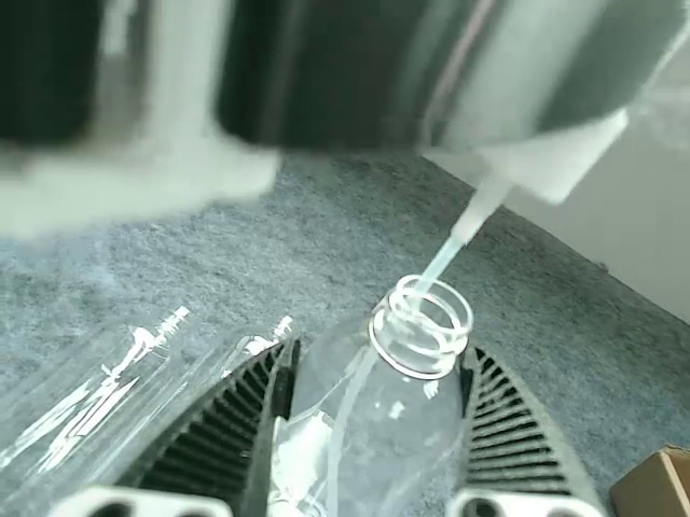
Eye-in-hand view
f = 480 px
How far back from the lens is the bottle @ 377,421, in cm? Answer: The bottle @ 377,421 appears at a camera distance of 10.8 centimeters.
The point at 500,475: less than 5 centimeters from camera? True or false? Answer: False.
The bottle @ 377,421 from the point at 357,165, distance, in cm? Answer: The 3D distance between the bottle @ 377,421 and the point at 357,165 comes to 35.0 centimeters.
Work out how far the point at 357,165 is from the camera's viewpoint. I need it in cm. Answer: From the lens, the point at 357,165 is about 43.7 centimeters away.
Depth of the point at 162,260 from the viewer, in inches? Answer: In camera coordinates, the point at 162,260 has a depth of 10.8 inches.
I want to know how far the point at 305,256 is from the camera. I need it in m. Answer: The point at 305,256 appears at a camera distance of 0.317 meters.
